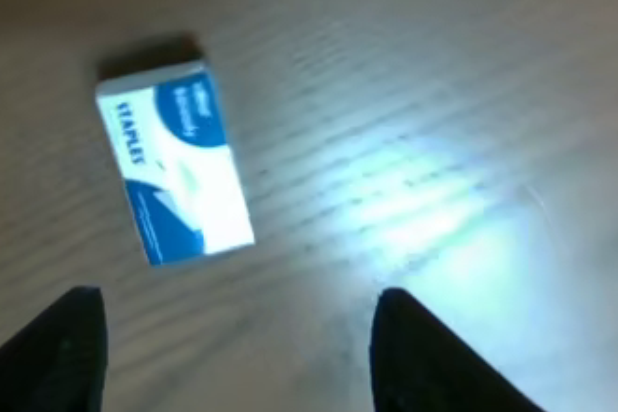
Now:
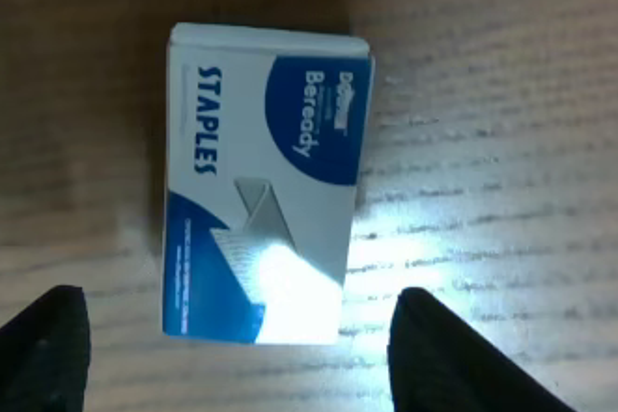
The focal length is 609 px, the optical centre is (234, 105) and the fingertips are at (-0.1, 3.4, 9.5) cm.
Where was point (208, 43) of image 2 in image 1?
[116, 90]
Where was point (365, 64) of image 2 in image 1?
[205, 75]
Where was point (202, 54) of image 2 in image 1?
[115, 98]
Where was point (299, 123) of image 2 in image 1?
[181, 119]
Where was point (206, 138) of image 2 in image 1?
[133, 142]
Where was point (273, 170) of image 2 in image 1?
[177, 150]
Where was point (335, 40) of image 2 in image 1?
[184, 66]
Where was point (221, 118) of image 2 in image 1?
[137, 129]
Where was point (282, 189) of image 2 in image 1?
[186, 158]
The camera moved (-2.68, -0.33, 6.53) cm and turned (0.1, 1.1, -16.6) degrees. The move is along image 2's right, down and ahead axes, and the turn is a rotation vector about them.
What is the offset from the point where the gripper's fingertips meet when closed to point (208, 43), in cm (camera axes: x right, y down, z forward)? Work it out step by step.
In image 1: (116, 90)
Lens distortion: small
Without the rotation = (116, 90) rotated by (-0.1, -1.1, 16.6) degrees = (113, 56)
Disparity in x = 113 − 208 = -95 px
Pixels from centre = 113 − 234 = -121 px
Depth = (focal length × move right − pixels from centre × move ahead) / disparity = (609 × (-2.68) − (-121) × 6.53) / (-95) = (-1632.12 − (-790.13)) / (-95) = -841.99 / (-95) = 8.9 cm
Right of the camera = (x − centre x) × depth / focal length = (208 − 234) × 8.9 / 609 = -0.4 cm
Down from the camera = (y − centre y) × depth / focal length = (43 − 105) × 8.9 / 609 = -0.9 cm
From the fingertips = (right, down, depth) − fingertips = (-0.4, -0.9, 8.9) − (-0.1, 3.4, 9.5) = (-0.3, -4.3, -0.6) cm
If I closed now, would that point be between the fingertips? no
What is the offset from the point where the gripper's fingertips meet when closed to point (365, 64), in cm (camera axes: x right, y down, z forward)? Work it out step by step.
In image 1: (205, 75)
Lens distortion: small
Without the rotation = (205, 75) rotated by (-0.1, -1.1, 16.6) degrees = (203, 67)
Disparity in x = 203 − 365 = -162 px
Pixels from centre = 203 − 234 = -31 px
Depth = (focal length × move right − pixels from centre × move ahead) / disparity = (609 × (-2.68) − (-31) × 6.53) / (-162) = (-1632.12 − (-202.43)) / (-162) = -1429.69 / (-162) = 8.8 cm
Right of the camera = (x − centre x) × depth / focal length = (365 − 234) × 8.8 / 609 = 1.9 cm
Down from the camera = (y − centre y) × depth / focal length = (64 − 105) × 8.8 / 609 = -0.6 cm
From the fingertips = (right, down, depth) − fingertips = (1.9, -0.6, 8.8) − (-0.1, 3.4, 9.5) = (2.0, -4.0, -0.7) cm
If I closed now, would that point be between the fingertips? no
